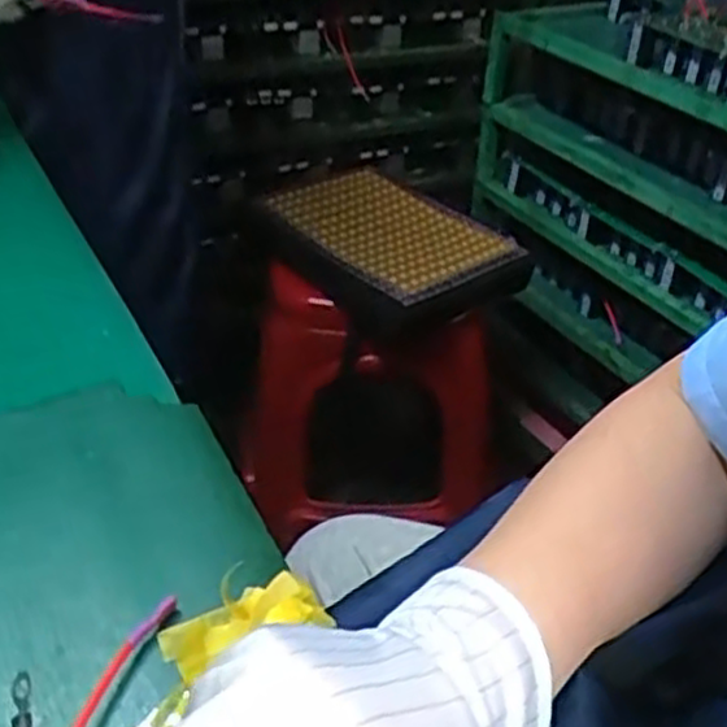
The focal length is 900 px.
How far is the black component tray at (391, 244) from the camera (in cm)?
118.3
